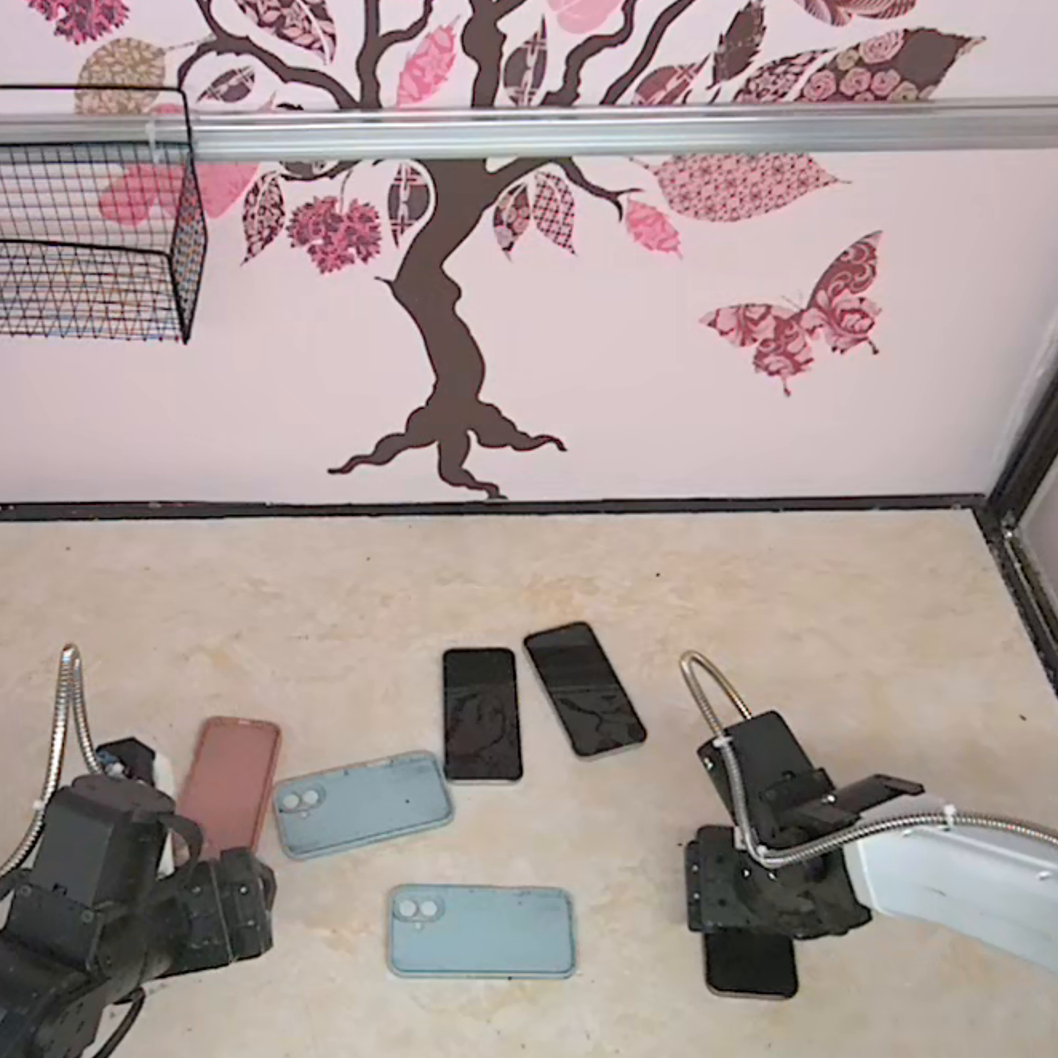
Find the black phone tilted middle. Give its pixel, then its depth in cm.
(579, 678), 108.3 cm
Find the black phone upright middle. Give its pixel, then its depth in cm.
(478, 686), 109.2 cm
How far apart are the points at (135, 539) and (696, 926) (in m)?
0.689
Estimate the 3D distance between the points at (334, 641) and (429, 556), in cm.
14.3
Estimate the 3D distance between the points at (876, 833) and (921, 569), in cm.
62.6
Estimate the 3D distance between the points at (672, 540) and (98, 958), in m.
0.794
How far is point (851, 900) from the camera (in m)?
0.674
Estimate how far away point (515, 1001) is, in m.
0.900
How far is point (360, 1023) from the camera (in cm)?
89.0
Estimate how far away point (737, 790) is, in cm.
76.1
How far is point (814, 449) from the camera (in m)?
1.249
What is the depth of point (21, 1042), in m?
0.522
